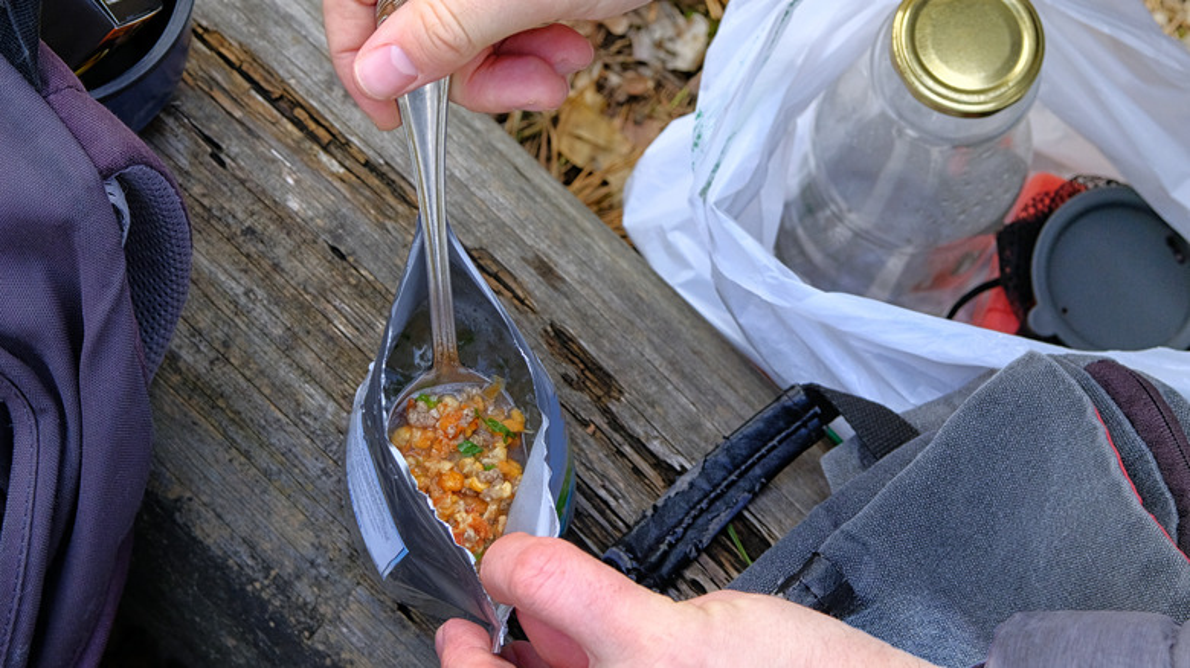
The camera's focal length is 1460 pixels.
Operator: Determine the physical width of the backpack strap seen at (743, 476). (Unit: millimeters) A rough figure will do.
Robot: 25 mm
Operator: What depth does the camera see the backpack strap seen at (743, 476) at? (Unit: millimeters) A rough figure will do.
Robot: 630 mm
Operator: How far away does the metal spoon sit from the point where this was shot? (Unit: millimeters) A rough figure will do.
Robot: 559 mm
